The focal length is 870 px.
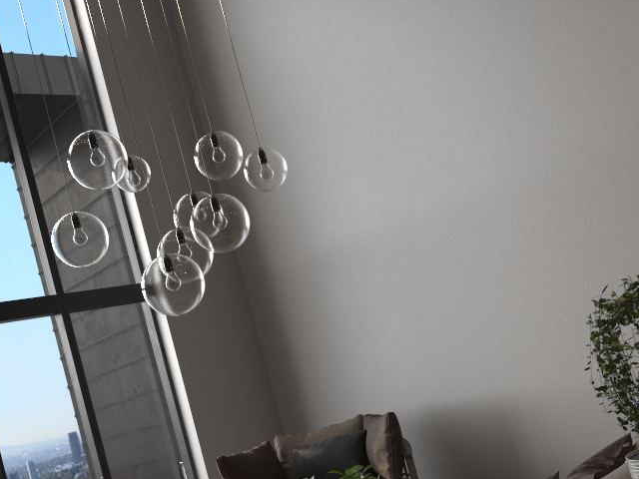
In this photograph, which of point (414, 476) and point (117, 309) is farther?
point (117, 309)

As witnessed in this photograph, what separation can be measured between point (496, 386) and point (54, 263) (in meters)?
3.80

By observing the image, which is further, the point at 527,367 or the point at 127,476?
the point at 127,476

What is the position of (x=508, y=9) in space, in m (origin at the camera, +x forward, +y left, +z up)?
(6.14, -1.28, 1.54)

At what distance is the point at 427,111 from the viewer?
22.0ft

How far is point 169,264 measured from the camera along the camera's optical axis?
3.23 meters

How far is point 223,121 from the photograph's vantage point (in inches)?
334

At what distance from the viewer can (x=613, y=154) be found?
565cm

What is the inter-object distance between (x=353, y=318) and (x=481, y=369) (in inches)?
52.9

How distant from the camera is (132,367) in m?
7.69

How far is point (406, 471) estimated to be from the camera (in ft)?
21.6

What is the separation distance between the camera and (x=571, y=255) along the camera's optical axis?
590cm

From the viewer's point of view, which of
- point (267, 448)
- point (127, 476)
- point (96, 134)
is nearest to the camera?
point (96, 134)

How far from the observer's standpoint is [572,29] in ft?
19.1

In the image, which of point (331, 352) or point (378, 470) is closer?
point (378, 470)

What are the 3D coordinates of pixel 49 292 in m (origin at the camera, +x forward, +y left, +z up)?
(7.40, 2.30, -0.46)

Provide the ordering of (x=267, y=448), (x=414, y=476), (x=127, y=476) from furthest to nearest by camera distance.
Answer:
(x=127, y=476)
(x=267, y=448)
(x=414, y=476)

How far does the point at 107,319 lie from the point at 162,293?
4684mm

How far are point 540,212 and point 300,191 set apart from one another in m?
2.42

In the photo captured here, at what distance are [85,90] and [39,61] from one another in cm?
47

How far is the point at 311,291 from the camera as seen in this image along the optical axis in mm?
7782

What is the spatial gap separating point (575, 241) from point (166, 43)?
469cm

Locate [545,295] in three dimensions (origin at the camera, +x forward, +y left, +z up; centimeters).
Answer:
(607, -157, -39)
